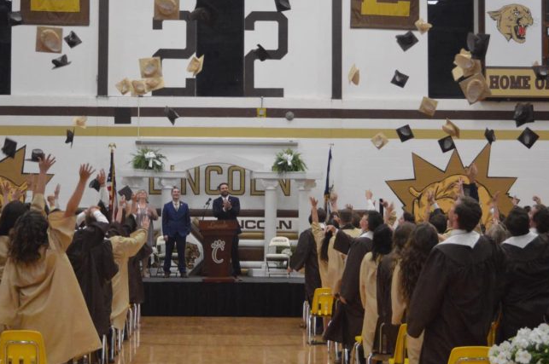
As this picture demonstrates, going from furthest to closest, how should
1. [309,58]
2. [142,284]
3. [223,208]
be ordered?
[309,58] > [223,208] > [142,284]

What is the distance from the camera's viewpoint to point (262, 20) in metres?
19.4

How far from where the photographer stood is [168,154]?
1876 cm

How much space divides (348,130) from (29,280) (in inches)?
512

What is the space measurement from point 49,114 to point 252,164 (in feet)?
14.0

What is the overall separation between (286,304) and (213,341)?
2728mm

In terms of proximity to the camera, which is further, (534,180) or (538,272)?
(534,180)

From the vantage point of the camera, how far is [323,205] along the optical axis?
1905 centimetres

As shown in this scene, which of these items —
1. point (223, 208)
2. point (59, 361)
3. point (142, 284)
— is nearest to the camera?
point (59, 361)

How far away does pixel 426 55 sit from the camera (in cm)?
1949

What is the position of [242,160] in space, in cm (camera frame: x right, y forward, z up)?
(-62, 1831, 42)

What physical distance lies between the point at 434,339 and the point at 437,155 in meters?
13.1

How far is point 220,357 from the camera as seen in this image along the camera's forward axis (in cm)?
1111

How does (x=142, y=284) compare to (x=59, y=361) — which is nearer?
(x=59, y=361)

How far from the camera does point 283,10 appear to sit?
18.8 meters

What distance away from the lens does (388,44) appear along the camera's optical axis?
1946 cm

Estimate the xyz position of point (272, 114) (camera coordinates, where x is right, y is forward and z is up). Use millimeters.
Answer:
(-35, 19068, 1370)

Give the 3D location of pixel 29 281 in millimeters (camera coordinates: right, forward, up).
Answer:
(-1750, 6694, -714)

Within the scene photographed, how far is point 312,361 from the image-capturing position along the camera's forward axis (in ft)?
36.0

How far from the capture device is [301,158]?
18957mm

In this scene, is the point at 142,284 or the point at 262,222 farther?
the point at 262,222

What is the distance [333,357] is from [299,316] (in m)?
3.84

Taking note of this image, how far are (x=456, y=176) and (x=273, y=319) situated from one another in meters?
6.17
